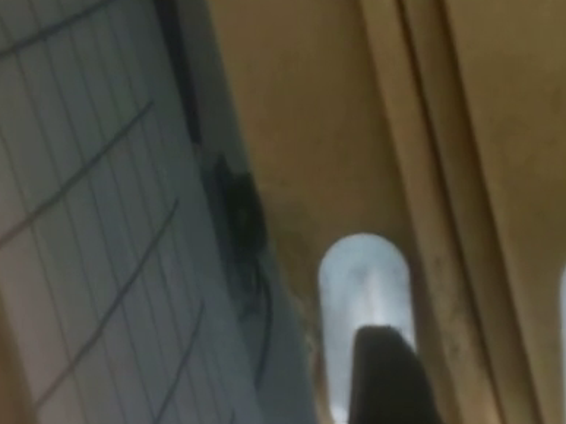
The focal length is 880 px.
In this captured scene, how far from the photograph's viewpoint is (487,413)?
0.157 meters

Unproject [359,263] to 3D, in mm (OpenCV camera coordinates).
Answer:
(13, 9, 155)

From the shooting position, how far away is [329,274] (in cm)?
15.9

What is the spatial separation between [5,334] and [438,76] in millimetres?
109

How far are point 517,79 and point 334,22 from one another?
0.031 m

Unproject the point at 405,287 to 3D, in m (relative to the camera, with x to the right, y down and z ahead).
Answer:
(0.021, 0.013, 0.156)

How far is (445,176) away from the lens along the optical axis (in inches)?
5.89

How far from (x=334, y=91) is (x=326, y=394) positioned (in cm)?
5.6

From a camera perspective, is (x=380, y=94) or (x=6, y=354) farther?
(x=6, y=354)

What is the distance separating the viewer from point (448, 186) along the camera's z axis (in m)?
0.150

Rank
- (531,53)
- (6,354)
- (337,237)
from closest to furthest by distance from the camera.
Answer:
(531,53), (337,237), (6,354)

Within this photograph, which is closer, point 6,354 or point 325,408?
point 325,408

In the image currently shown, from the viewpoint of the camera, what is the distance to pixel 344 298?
0.514 ft

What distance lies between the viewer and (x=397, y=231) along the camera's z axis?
15.5 centimetres

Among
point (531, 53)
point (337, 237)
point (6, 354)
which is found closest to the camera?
point (531, 53)

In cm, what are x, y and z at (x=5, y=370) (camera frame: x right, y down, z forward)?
(-6.1, 3.5, 19.2)

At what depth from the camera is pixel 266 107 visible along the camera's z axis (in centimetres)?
15.6

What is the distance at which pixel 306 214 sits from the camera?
159 mm

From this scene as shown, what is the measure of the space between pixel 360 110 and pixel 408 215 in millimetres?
20

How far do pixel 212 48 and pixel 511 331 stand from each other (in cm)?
7.1

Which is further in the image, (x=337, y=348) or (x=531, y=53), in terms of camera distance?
(x=337, y=348)

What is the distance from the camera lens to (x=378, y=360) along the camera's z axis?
106mm
